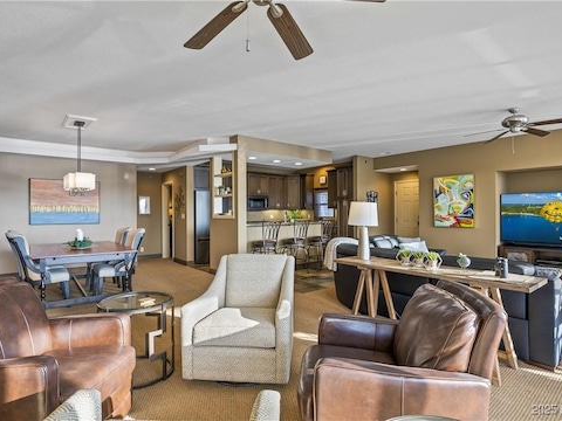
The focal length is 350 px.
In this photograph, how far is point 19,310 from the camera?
2023 mm

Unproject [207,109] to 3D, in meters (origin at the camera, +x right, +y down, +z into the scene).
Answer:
(-0.90, -1.25, 4.35)

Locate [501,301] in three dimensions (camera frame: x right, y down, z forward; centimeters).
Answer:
(184, 75, 281)

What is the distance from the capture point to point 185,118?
4767 millimetres

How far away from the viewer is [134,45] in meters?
2.70

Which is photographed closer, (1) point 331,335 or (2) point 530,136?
(1) point 331,335

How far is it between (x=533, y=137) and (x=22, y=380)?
7.07 metres

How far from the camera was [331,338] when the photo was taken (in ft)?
6.71

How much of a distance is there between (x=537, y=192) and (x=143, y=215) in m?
8.60

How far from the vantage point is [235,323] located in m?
2.41

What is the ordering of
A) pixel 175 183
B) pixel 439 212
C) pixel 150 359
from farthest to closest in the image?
pixel 175 183 → pixel 439 212 → pixel 150 359

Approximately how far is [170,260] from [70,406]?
8039mm

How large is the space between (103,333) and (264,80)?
2.52m

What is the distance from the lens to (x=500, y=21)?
91.4 inches

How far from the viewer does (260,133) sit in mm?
5773

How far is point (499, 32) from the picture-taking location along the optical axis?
2.45m

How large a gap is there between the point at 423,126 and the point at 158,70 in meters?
3.87

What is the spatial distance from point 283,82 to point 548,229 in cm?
528

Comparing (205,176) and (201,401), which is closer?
(201,401)

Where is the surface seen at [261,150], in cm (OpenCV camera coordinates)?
(-33, -107, 621)

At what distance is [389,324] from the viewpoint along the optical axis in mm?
2041

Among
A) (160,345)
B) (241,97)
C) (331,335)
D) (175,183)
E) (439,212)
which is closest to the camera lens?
(331,335)

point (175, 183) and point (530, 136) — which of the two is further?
point (175, 183)
